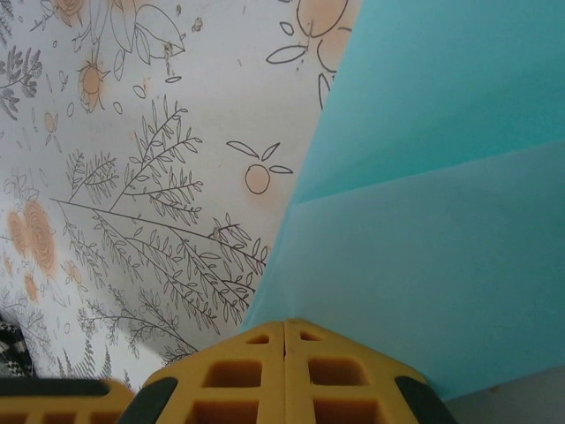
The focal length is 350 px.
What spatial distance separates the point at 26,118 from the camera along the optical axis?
182mm

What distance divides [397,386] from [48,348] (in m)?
0.262

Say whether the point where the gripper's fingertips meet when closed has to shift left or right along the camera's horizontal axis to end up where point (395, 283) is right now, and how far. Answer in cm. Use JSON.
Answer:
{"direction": "right", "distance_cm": 2.2}

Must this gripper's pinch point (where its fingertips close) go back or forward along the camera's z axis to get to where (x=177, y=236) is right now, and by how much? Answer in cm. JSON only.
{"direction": "forward", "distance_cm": 2.5}

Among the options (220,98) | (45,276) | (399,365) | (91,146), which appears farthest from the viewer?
(45,276)

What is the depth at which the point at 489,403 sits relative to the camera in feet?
0.218

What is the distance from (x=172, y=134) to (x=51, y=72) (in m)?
0.090

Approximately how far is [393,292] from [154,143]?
8.9 centimetres

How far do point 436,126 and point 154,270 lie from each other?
111 millimetres

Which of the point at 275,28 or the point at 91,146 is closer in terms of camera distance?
the point at 275,28

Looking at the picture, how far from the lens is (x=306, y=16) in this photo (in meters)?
0.074

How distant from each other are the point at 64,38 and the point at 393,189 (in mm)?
148

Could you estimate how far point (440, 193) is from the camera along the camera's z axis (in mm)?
63

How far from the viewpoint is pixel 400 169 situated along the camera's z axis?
67mm

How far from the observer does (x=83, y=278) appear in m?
0.177

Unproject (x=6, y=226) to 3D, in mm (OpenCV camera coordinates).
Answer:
(-196, 11, 244)

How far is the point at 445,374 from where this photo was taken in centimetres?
6.7

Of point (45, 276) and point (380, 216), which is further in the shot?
point (45, 276)

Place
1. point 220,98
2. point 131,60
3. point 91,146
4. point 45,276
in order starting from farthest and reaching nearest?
point 45,276 > point 91,146 > point 131,60 > point 220,98

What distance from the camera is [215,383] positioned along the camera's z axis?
7.1 cm

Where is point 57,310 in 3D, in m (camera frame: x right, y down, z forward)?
(-0.138, 0.061, 0.211)

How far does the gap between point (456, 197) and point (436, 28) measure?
0.029 meters

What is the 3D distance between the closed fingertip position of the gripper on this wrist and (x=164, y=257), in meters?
0.057

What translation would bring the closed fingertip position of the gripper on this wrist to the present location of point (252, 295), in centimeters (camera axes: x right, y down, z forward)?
(-0.9, -1.0, 0.8)

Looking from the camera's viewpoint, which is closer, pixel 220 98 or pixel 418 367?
pixel 418 367

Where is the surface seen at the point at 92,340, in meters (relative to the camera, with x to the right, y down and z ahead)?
(-0.103, 0.070, 0.186)

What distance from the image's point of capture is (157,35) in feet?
0.344
